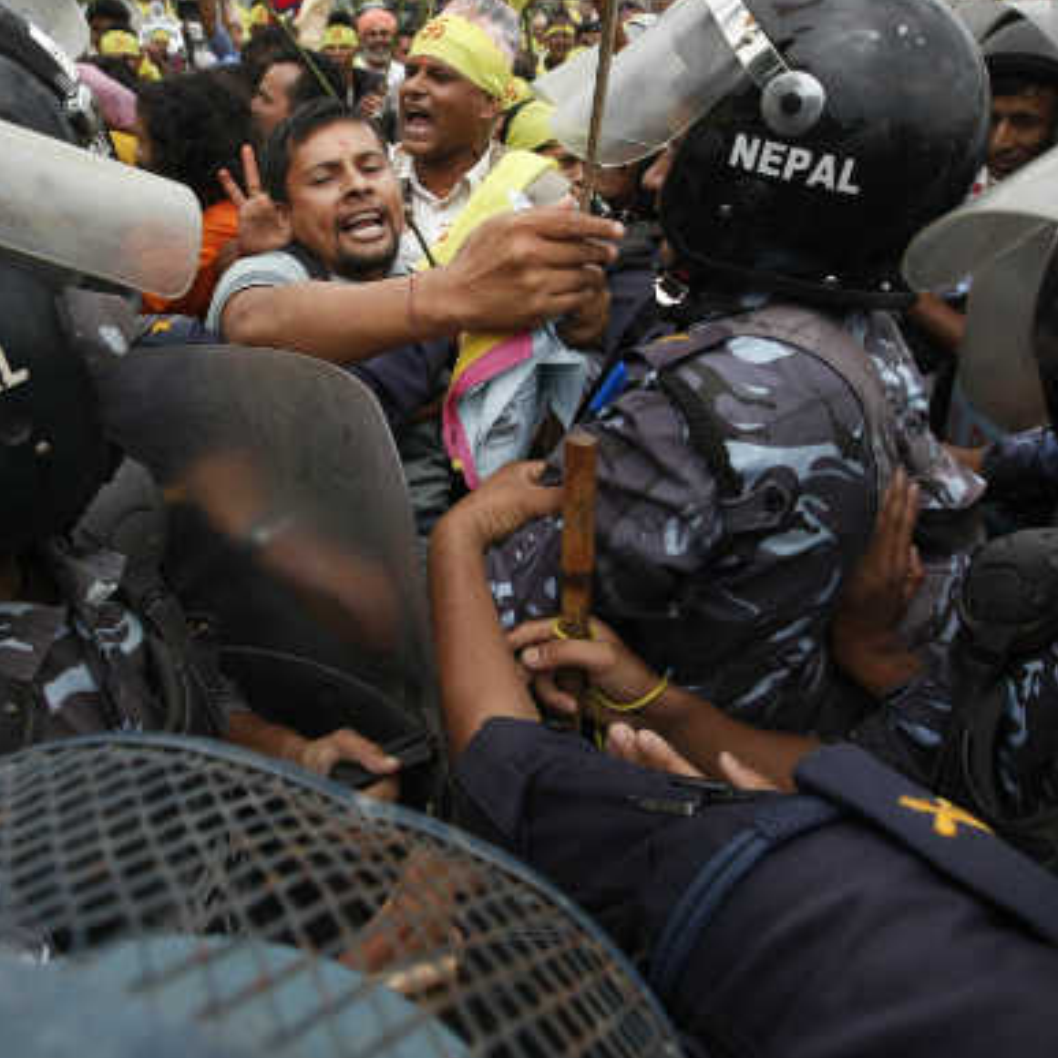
farthest of the riot shield at (277, 518) and the clear face shield at (31, 211) = riot shield
